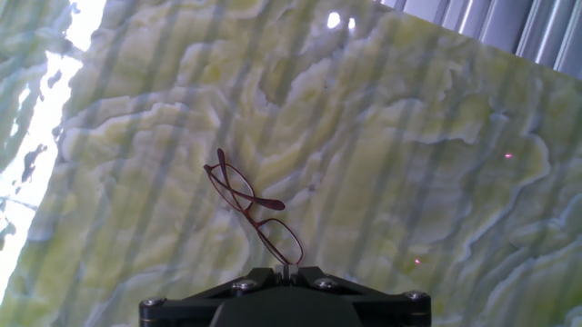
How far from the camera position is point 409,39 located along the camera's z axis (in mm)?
393

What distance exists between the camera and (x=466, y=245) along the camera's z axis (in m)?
0.395

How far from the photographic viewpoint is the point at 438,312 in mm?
395

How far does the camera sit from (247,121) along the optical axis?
390mm

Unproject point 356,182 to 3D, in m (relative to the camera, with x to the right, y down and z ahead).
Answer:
(0.061, 0.021, 0.393)

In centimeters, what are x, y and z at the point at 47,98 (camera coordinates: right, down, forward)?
(-23.0, -5.7, 38.6)

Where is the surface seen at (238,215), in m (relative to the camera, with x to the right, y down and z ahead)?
(-0.052, 0.053, 0.390)

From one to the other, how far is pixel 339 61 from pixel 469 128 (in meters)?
0.140

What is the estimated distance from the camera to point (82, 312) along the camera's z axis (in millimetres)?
387

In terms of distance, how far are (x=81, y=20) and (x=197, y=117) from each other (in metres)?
0.141

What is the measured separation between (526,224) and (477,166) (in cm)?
7.3

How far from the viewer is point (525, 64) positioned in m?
0.396

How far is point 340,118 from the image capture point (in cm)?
39.2

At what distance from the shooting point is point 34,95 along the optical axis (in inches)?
15.18

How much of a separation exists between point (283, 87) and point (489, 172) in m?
0.214

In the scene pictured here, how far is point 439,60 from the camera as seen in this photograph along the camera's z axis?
1.293ft

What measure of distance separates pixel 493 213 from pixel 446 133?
89 mm

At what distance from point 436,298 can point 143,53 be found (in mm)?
363
